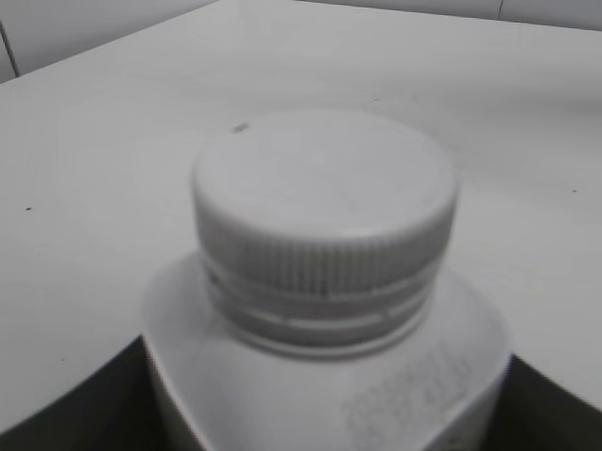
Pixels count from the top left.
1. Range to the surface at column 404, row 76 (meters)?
About 0.40 m.
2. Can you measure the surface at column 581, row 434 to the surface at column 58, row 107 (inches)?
It's about 15 in.
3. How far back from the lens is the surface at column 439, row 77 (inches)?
It's about 16 in away.
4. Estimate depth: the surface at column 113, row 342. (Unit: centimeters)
Maybe 18 cm.
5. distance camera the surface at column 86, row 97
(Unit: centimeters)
Depth: 36 cm.
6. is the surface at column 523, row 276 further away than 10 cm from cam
yes
